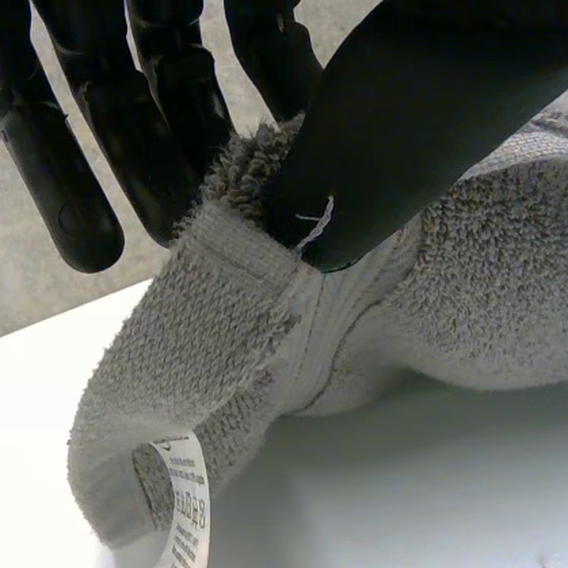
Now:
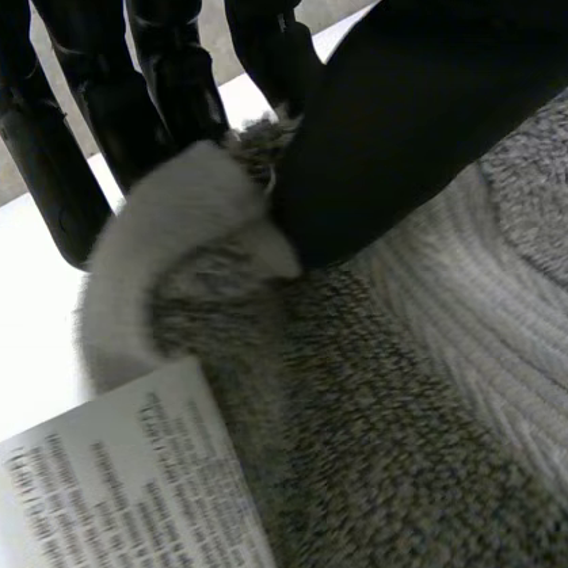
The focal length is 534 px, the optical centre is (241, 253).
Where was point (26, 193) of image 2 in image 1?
[131, 286]
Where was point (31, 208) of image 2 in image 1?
[136, 301]
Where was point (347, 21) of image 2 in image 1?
hidden
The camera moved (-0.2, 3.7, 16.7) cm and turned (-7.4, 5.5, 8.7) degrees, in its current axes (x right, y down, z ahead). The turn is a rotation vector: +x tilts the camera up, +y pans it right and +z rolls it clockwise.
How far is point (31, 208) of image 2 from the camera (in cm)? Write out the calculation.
Same point in image 1: (136, 301)
Lens distortion: small
Without the rotation = (136, 301) rotated by (7.4, -5.5, -8.7) degrees = (86, 252)
Parallax in x = 86 - 31 = 55 px
Pixels from centre = 86 - 241 = -155 px
Depth = (focal length * move right - pixels from centre * move ahead) / parallax = (534 * (-0.2) - (-155) * 16.7) / 55 = (-106.8 - (-2588.5)) / 55 = 2481.7 / 55 = 45.1 cm
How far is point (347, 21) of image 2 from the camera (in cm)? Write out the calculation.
Same point in image 1: hidden, so can't triangulate
Estimated depth ~ 54.7 cm
